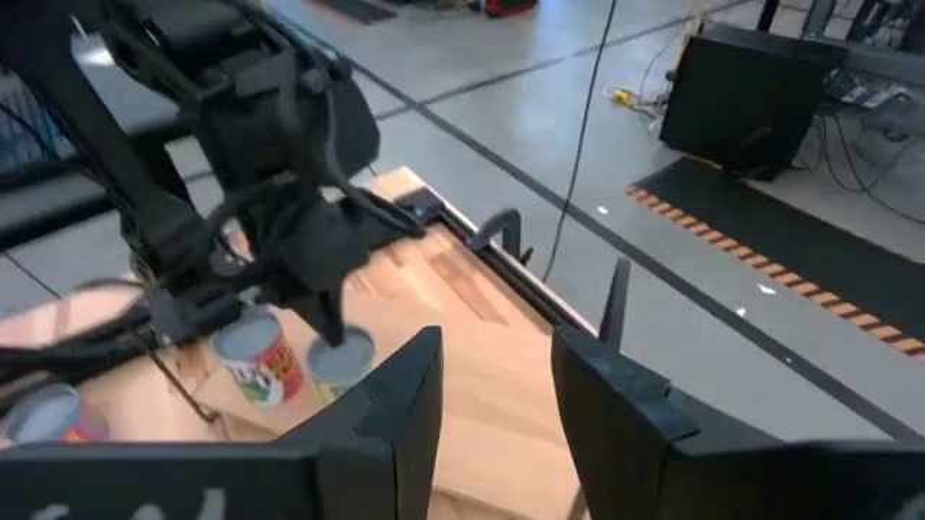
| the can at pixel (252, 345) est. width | 6.0cm |
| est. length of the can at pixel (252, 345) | 9.4cm |
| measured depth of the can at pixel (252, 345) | 44.6cm |
